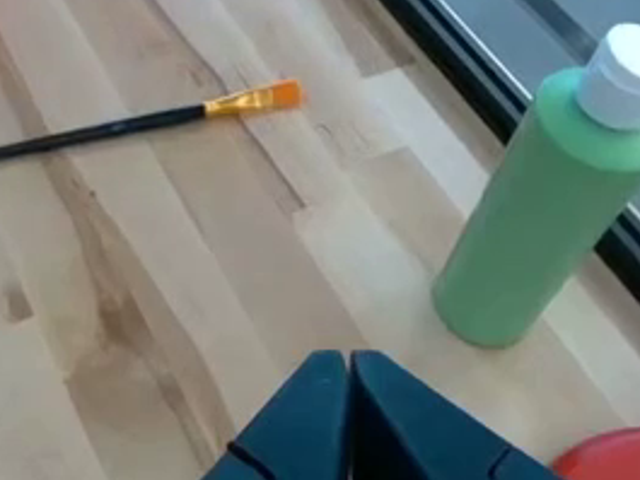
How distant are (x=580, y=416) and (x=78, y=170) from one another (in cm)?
27.3

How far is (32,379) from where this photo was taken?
334 millimetres

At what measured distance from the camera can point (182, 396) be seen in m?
0.340

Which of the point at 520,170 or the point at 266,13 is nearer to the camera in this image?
the point at 520,170

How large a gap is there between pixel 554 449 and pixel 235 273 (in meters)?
0.167

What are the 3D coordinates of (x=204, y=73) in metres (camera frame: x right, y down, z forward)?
(-0.067, -0.096, 0.453)

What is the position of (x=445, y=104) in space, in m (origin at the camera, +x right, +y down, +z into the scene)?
(0.073, -0.079, 0.468)

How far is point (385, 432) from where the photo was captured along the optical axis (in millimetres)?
86

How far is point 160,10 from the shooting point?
0.478 m

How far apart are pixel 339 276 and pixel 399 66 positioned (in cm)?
15.8

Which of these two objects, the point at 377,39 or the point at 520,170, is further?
the point at 377,39

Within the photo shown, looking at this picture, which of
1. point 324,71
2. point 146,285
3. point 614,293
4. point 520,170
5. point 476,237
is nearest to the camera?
point 520,170

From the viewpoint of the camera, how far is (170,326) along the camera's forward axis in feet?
1.176

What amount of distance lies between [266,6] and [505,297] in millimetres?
254

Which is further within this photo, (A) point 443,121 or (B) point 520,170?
(A) point 443,121

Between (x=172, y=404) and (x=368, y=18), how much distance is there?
0.284 meters

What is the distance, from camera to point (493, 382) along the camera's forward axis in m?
0.368

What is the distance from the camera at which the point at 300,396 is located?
0.293ft

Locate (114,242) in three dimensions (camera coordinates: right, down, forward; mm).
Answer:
(-100, 1, 380)

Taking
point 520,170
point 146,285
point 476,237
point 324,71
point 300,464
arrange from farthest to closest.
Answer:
point 324,71, point 146,285, point 476,237, point 520,170, point 300,464

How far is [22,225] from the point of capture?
37.7 cm

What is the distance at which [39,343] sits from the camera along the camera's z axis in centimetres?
34.4

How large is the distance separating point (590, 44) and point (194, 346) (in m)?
1.743
